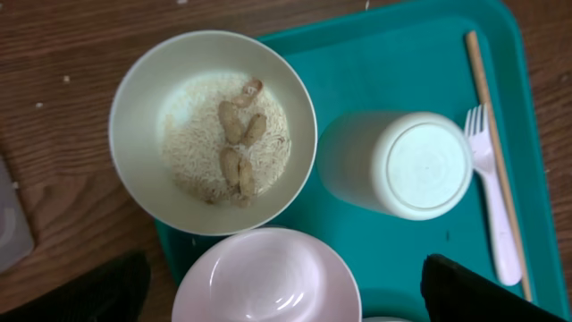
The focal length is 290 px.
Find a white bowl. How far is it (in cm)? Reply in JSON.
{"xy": [197, 53], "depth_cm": 18.1}
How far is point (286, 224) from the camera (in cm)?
23.0
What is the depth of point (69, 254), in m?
0.213
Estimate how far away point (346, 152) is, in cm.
18.4
